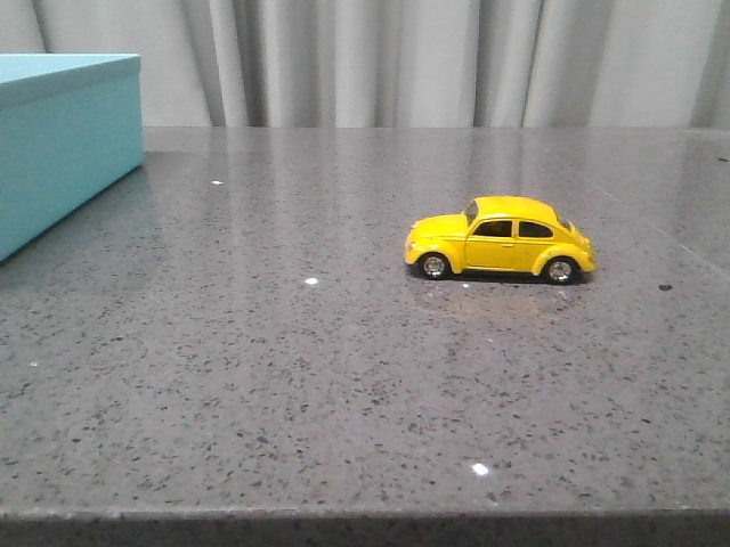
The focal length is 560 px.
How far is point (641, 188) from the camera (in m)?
0.806
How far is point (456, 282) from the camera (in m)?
0.313
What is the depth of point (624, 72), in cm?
77.6
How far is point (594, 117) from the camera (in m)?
0.810
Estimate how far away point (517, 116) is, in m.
0.747
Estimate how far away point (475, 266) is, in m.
0.310
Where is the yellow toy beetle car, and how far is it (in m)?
(526, 235), 0.304 m
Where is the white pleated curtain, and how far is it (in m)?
(207, 63), 0.791 m
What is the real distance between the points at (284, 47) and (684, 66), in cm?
52.6
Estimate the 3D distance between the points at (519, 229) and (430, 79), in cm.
49.3
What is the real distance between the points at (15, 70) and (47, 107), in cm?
22.4
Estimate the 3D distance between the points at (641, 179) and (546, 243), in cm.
59.0
